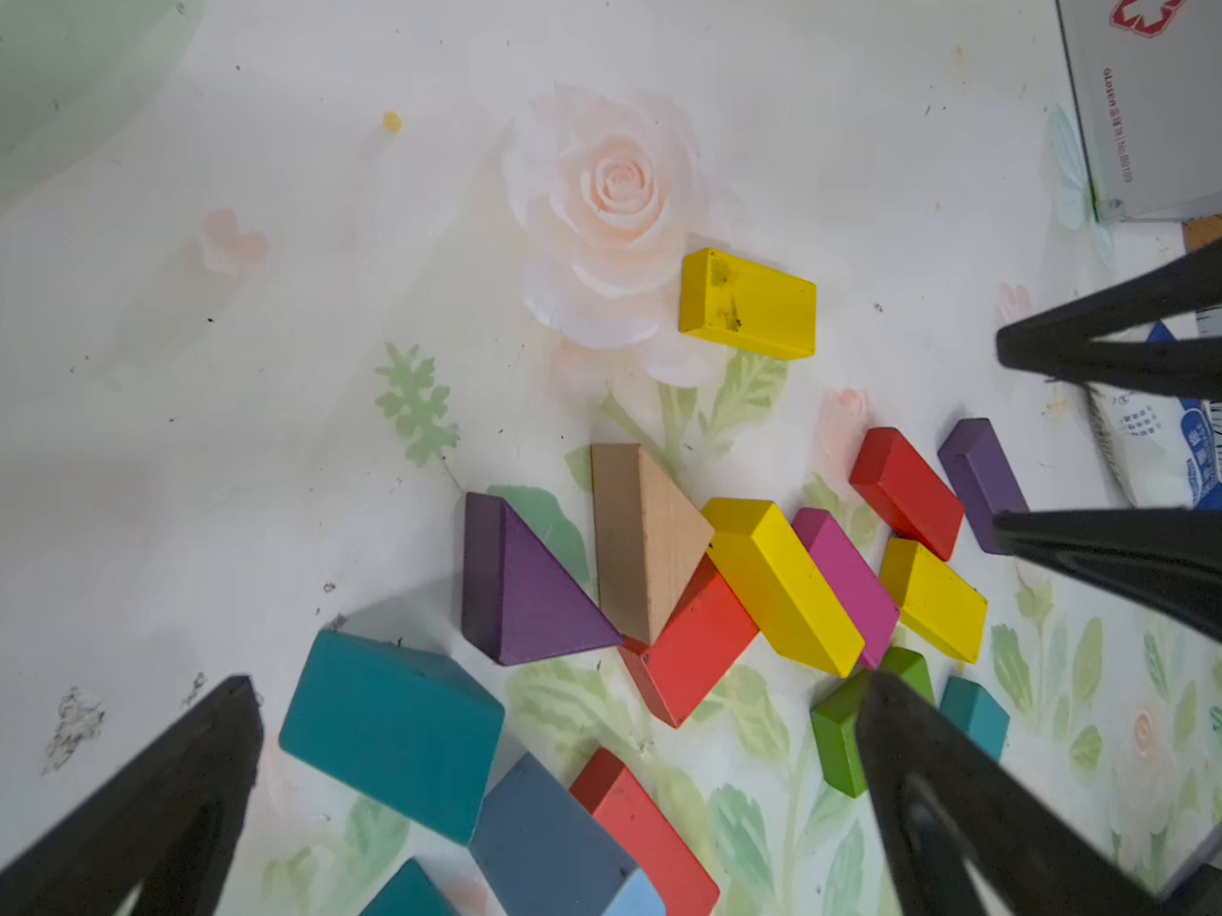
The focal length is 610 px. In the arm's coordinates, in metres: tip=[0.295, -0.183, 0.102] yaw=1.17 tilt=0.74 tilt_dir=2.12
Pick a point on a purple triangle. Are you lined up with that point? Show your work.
Purple triangle: pixel (534, 617)
Spot straight below the gripper: (413, 583)
Error right in the picture: about 0.026 m
Error up in the picture: about -0.006 m
Picture right, in the arm's axes = (cos(yaw), sin(yaw)) = (cos(1.17), sin(1.17)) = (0.390, 0.921)
Picture up, in the arm's axes = (-sin(yaw), cos(yaw)) = (-0.921, 0.390)
Move = error right * picture right + error up * picture up = 0.026 * (0.390, 0.921) + (-0.006) * (-0.921, 0.390) = (0.016, 0.022) m
Goal = tip + move = (0.295, -0.183) + (0.016, 0.022) = (0.311, -0.161) m
Length of the move = sqrt(0.016^2 + 0.022^2) = 0.027 m
Lined up (within 0.02 m)? 0.027 >= 0.02, so no
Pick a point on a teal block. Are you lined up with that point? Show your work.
Teal block: pixel (395, 723)
Spot straight below the gripper: (413, 583)
Error right in the picture: about -0.010 m
Error up in the picture: about -0.027 m
Picture right, in the arm's axes = (cos(yaw), sin(yaw)) = (cos(1.17), sin(1.17)) = (0.390, 0.921)
Picture up, in the arm's axes = (-sin(yaw), cos(yaw)) = (-0.921, 0.390)
Move = error right * picture right + error up * picture up = -0.010 * (0.390, 0.921) + (-0.027) * (-0.921, 0.390) = (0.021, -0.020) m
Goal = tip + move = (0.295, -0.183) + (0.021, -0.020) = (0.316, -0.203) m
Length of the move = sqrt(0.021^2 + (-0.020)^2) = 0.029 m
Lined up (within 0.02 m)? 0.029 >= 0.02, so no
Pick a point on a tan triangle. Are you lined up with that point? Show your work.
Tan triangle: pixel (655, 534)
Spot straight below the gripper: (413, 583)
Error right in the picture: about 0.068 m
Error up in the picture: about 0.012 m
Picture right, in the arm's axes = (cos(yaw), sin(yaw)) = (cos(1.17), sin(1.17)) = (0.390, 0.921)
Picture up, in the arm's axes = (-sin(yaw), cos(yaw)) = (-0.921, 0.390)
Move = error right * picture right + error up * picture up = 0.068 * (0.390, 0.921) + 0.012 * (-0.921, 0.390) = (0.015, 0.067) m
Goal = tip + move = (0.295, -0.183) + (0.015, 0.067) = (0.310, -0.116) m
Length of the move = sqrt(0.015^2 + 0.067^2) = 0.069 m
Lined up (within 0.02 m)? 0.069 >= 0.02, so no
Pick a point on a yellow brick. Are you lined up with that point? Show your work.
Yellow brick: pixel (745, 303)
Spot straight below the gripper: (413, 583)
Error right in the picture: about 0.124 m
Error up in the picture: about 0.089 m
Picture right, in the arm's axes = (cos(yaw), sin(yaw)) = (cos(1.17), sin(1.17)) = (0.390, 0.921)
Picture up, in the arm's axes = (-sin(yaw), cos(yaw)) = (-0.921, 0.390)
Move = error right * picture right + error up * picture up = 0.124 * (0.390, 0.921) + 0.089 * (-0.921, 0.390) = (-0.034, 0.149) m
Goal = tip + move = (0.295, -0.183) + (-0.034, 0.149) = (0.261, -0.034) m
Length of the move = sqrt((-0.034)^2 + 0.149^2) = 0.153 m
Lined up (within 0.02 m)? 0.153 >= 0.02, so no
